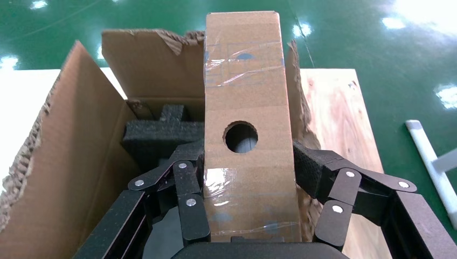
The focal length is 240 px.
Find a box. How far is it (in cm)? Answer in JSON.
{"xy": [73, 169], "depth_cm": 32.2}
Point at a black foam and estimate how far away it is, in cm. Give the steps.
Position in the image: (153, 137)
Edge pixels: (129, 152), (188, 116)
Size in the image = sqrt((188 - 129)^2 + (152 - 116)^2) = 69 px
True size ≈ 13.7 cm
Distance = focal length * true size / size in the image = 240 * 13.7 / 69 = 47.7 cm
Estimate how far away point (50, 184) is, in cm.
28.3
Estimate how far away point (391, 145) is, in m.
1.426
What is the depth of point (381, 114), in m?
1.521
